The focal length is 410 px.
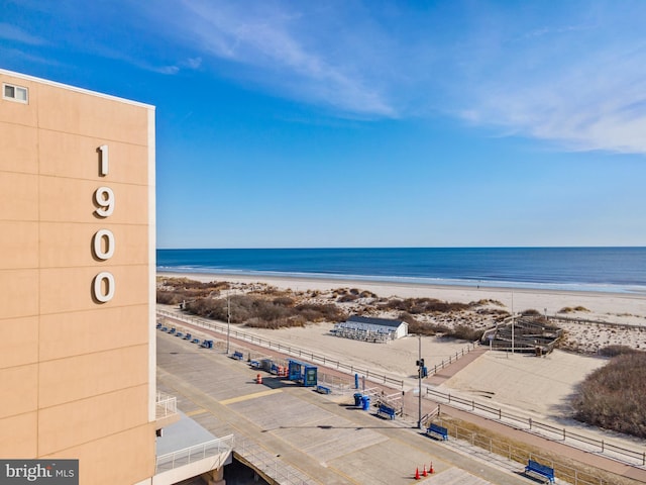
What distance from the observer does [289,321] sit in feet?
189

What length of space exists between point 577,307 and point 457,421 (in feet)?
192

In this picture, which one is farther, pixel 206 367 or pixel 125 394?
pixel 206 367

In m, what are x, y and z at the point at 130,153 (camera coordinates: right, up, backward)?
(-6.46, 3.00, -13.87)

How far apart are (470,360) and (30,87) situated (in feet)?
129

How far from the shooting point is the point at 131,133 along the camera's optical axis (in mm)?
13859

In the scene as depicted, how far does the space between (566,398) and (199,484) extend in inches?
1013

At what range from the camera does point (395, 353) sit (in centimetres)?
4291

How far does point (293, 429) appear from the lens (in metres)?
22.2

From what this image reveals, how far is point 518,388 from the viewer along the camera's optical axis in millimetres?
32188

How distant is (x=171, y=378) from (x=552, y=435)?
82.6 ft

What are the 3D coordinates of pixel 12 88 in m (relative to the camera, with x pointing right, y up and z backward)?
(-8.56, 4.24, -11.38)

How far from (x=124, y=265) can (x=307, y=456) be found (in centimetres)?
1220

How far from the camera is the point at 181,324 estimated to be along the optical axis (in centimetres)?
5572

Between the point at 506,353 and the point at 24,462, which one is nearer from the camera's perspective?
the point at 24,462

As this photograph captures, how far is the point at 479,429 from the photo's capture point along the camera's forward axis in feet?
75.6

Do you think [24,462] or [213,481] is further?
[213,481]

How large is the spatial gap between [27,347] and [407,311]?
62885 millimetres

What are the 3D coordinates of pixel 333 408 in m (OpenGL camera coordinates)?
(0.65, -10.24, -25.44)

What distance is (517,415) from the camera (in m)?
26.4

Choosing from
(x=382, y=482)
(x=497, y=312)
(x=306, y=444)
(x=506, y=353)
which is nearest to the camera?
(x=382, y=482)

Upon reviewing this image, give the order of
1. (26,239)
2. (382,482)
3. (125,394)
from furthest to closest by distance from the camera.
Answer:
(382,482) > (125,394) > (26,239)

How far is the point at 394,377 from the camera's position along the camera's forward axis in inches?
1351
